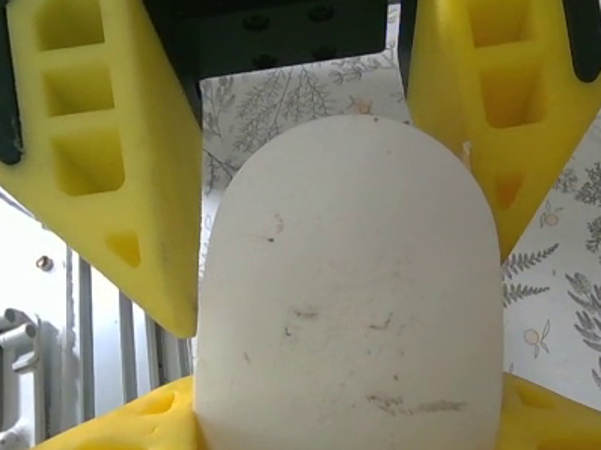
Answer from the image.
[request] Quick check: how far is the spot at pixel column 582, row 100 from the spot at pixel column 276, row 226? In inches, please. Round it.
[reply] 2 in
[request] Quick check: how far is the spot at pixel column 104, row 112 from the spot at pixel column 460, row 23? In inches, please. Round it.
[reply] 2 in
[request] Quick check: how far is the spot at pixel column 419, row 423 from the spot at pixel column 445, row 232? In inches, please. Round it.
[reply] 1 in
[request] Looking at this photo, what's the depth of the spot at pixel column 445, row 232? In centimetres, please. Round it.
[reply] 7 cm
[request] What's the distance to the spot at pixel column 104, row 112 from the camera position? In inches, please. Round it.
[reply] 4 in
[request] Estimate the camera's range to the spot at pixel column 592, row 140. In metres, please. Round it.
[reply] 0.36 m
